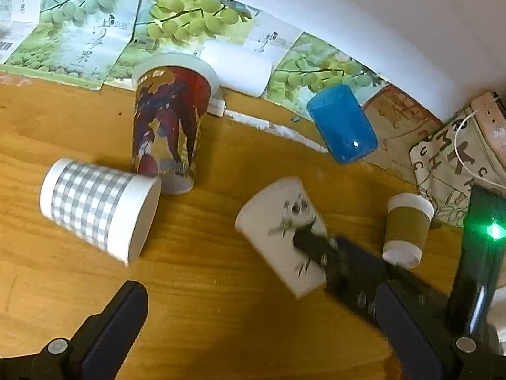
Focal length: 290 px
**Question:** Suppose the picture is drawn on a screen starting at its bottom row. Which shows up first, the grey checked cup @ (95, 208) or the tall red printed cup @ (167, 126)?
**Answer:** the grey checked cup

**Question:** When swapping the brown-sleeved cup @ (405, 229) and the grey checked cup @ (95, 208), which object travels toward the left of the frame: the brown-sleeved cup @ (405, 229) or the grey checked cup @ (95, 208)?
**Answer:** the brown-sleeved cup

**Question:** Going sideways from the right border of the picture to the brown-sleeved cup @ (405, 229), would the path cross the white cup @ (237, 67)'s horizontal position?
**Answer:** no

**Question:** To make 'the white cup @ (237, 67) is ___ the camera than the grey checked cup @ (95, 208)' false, which would you put in the blank, closer to or farther from?
**Answer:** closer to

**Question:** A graduated filter darkens the photo progressively toward its top edge. Which of the white cup @ (237, 67) or the brown-sleeved cup @ (405, 229) gets darkened more?
**Answer:** the white cup

**Question:** To bring the blue cup @ (340, 127) horizontally closer to the grey checked cup @ (95, 208), is moving it rightward in the image the wrong way?
**Answer:** yes

